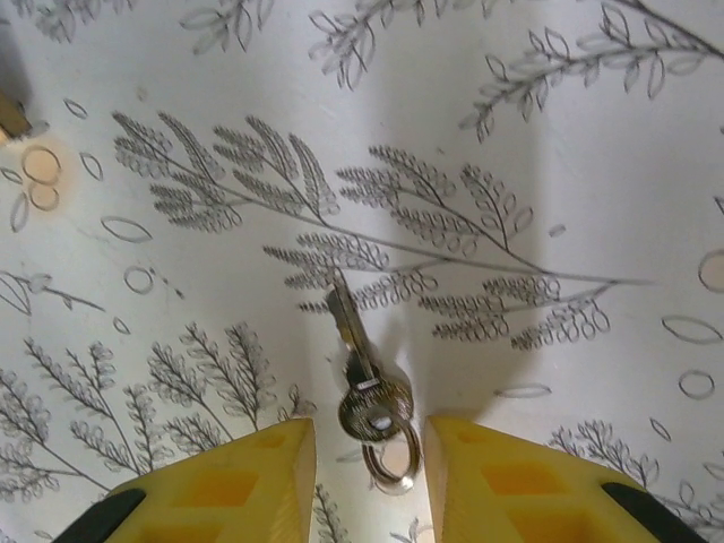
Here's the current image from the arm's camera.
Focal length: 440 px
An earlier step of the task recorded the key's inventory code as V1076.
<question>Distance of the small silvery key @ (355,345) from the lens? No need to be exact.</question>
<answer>92 mm</answer>
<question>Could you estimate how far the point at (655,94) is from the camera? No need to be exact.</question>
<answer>79 mm</answer>
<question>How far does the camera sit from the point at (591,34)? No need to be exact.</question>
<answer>79 mm</answer>
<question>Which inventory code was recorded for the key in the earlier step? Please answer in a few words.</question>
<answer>The code was V1076.</answer>
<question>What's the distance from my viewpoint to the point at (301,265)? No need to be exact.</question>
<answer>92 mm</answer>
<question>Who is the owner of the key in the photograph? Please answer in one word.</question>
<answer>Unknown</answer>
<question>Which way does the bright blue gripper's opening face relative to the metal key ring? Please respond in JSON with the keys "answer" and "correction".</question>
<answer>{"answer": "The key ring lies at the opening between the two jaws.", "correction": "The gripper is yellow, not bright blue."}</answer>
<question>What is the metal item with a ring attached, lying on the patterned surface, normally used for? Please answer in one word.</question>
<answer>Unlocking</answer>
